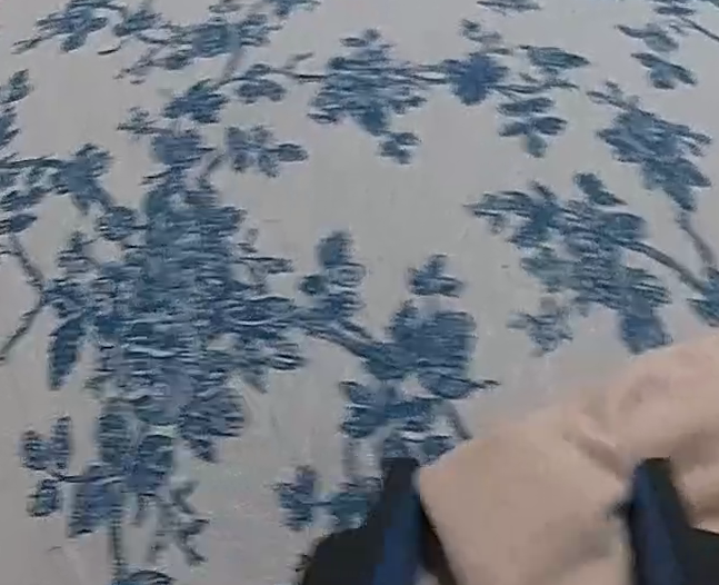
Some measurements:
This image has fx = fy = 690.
Distance of pixel column 292, row 333 relative to pixel column 611, row 317 (mm)? A rough figure will do. Format: JSON
Answer: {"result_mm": 68}
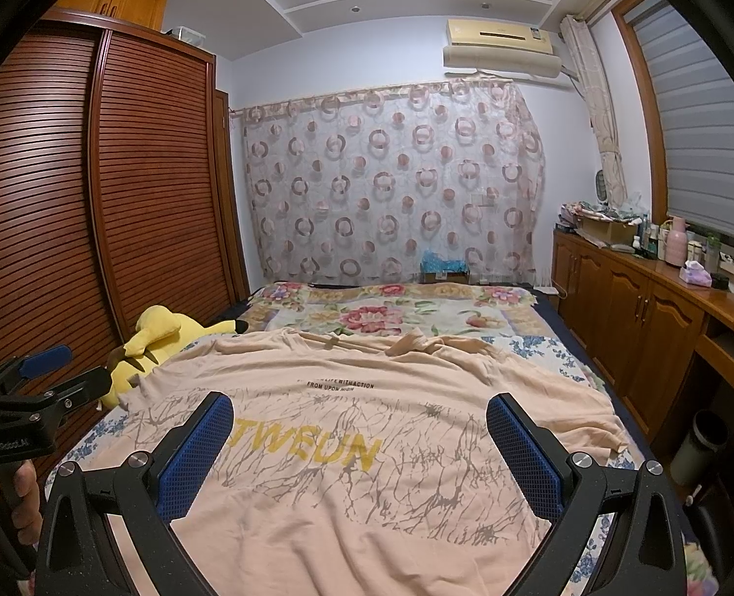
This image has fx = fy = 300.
Distance of pixel column 447, row 288 relative to pixel column 306, row 109 (mm)? A rough figure will do. Format: JSON
Answer: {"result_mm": 1660}
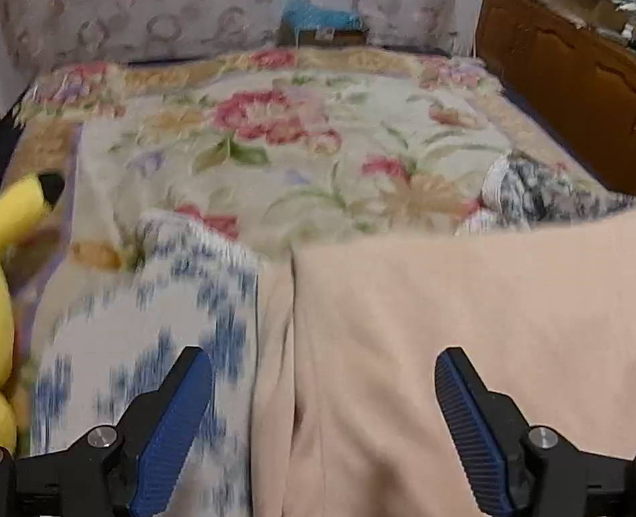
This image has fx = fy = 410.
Distance of pixel column 448, row 6 relative to pixel column 380, row 424 (mm)? A rough figure will do. Format: JSON
Answer: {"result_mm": 2025}
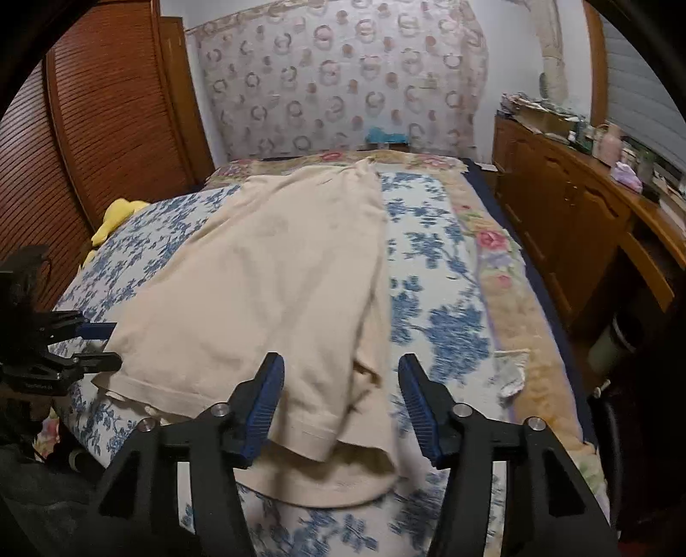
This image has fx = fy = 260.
Distance of pixel column 473, row 100 relative to pixel column 132, row 339 (mm)? A rough figure will do. Format: JSON
Answer: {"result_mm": 2239}
